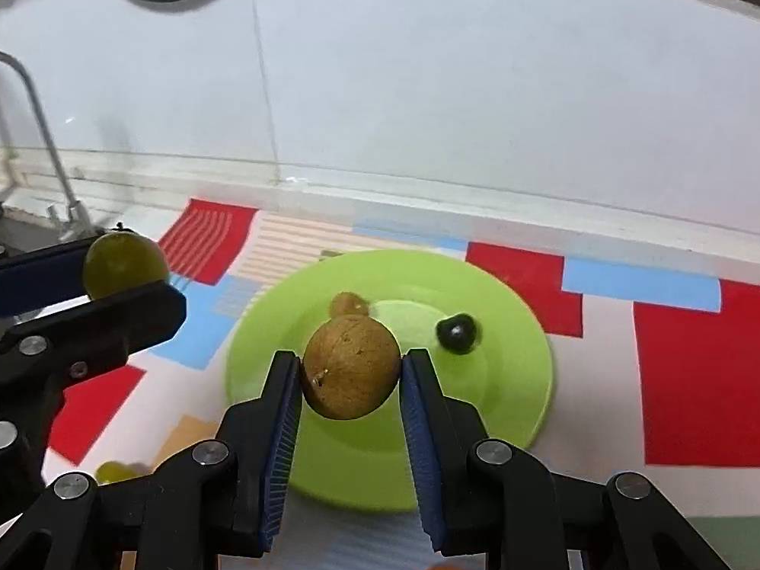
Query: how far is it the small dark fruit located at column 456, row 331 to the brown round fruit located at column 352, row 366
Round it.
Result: roughly 21 cm
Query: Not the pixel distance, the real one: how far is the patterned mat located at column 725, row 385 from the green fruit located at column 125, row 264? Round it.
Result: roughly 39 cm
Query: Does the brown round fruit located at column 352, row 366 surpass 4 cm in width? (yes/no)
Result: no
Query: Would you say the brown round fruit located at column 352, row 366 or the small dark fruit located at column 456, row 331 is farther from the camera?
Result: the small dark fruit
